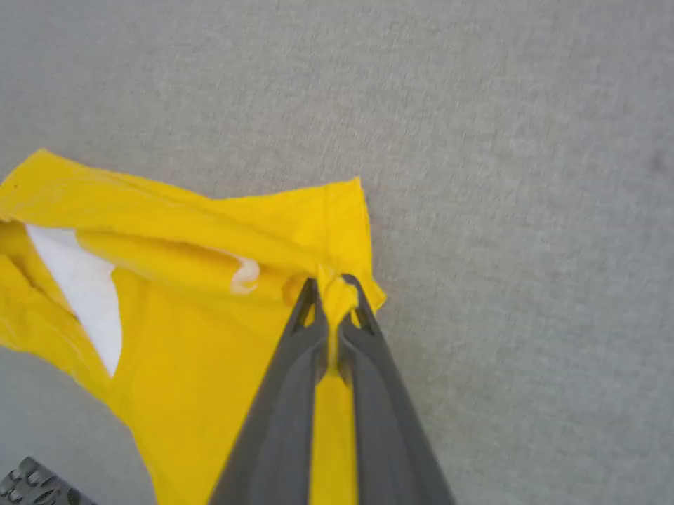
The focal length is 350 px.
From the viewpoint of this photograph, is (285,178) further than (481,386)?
Yes

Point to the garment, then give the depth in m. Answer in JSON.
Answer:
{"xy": [187, 337], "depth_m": 0.167}

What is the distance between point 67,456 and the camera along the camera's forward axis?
210mm

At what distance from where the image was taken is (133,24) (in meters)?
0.25

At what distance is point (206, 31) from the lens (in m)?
0.23

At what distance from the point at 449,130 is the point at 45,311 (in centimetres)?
25.0

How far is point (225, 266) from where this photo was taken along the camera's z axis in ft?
0.49

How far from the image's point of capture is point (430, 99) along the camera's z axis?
17.5 cm

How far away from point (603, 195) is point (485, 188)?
0.05m

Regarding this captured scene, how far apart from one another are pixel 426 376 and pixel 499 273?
5.5cm

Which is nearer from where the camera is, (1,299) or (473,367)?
(473,367)

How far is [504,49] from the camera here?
0.17 m

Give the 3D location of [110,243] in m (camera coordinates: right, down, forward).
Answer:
(-0.111, -0.005, 0.163)

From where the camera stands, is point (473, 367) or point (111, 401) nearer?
point (473, 367)

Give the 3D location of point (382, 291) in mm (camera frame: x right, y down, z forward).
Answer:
(22, 18, 164)

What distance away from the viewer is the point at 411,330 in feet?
0.52

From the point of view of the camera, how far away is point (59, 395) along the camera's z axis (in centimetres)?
21.4

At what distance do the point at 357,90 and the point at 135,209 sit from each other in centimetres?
13.0
